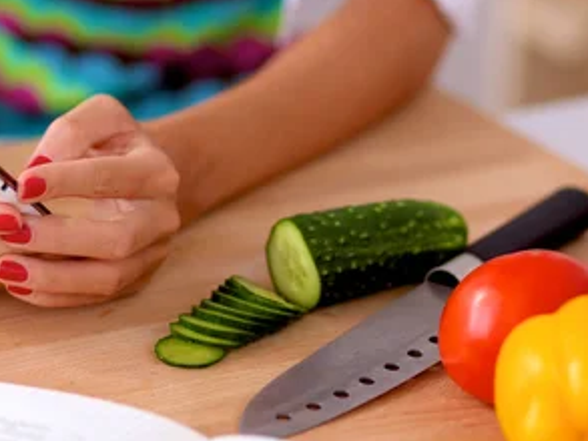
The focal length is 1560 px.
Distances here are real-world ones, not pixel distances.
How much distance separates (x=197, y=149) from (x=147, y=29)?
37 cm

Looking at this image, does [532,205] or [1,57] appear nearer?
[532,205]

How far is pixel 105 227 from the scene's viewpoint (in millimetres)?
1018

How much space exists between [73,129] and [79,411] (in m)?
0.23

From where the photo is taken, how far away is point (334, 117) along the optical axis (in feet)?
4.28

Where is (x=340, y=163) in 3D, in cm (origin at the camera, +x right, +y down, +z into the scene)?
(4, -5, 130)

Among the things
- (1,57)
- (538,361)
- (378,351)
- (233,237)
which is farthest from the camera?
(1,57)

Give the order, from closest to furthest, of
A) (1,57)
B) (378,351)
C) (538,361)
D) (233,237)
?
(538,361)
(378,351)
(233,237)
(1,57)

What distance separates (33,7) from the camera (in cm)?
150

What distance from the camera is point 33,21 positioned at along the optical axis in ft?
4.94

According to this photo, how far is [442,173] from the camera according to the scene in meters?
1.28

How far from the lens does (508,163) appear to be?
4.24 ft

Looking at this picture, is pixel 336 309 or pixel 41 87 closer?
pixel 336 309

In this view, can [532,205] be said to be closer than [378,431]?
No

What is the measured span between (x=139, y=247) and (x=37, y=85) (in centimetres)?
53

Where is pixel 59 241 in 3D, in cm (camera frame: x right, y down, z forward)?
(-15, 1, 101)

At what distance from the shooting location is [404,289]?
1.09m

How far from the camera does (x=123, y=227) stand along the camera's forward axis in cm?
102

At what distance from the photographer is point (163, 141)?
3.88 ft

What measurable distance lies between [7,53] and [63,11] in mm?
74

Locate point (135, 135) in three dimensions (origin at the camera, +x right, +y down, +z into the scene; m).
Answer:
(-0.11, -0.06, 1.09)

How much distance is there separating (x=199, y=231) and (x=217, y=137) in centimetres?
9

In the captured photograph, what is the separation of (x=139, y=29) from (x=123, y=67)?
4 cm
